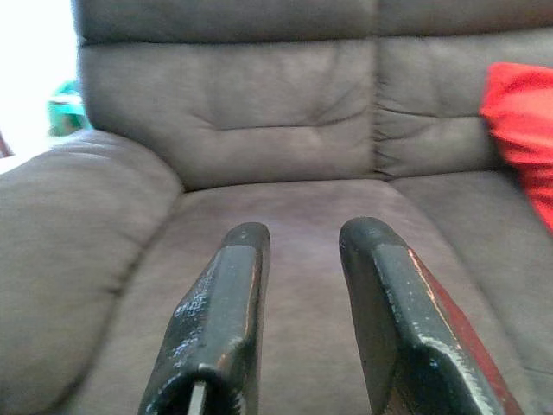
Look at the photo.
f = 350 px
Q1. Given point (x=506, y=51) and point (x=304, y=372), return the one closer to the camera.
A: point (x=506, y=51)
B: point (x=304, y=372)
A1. B: point (x=304, y=372)

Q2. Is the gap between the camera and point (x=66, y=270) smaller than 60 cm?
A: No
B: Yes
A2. B: Yes

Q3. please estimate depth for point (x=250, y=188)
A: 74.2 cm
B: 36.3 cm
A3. A: 74.2 cm

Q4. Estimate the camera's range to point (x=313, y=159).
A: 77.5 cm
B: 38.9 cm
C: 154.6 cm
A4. A: 77.5 cm

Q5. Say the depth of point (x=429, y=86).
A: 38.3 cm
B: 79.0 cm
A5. B: 79.0 cm

